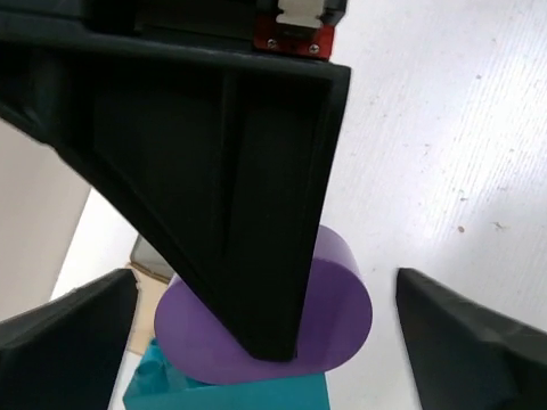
Q1. Suppose someone pokes the teal lego at (x=169, y=406) so it slides right in the picture; does it go away from the centre or toward the centre of the frame?
A1. toward the centre

Q2. After a left-right mirror of this image, would the teal lego at (x=169, y=406) sit in the left or right half?
A2. right

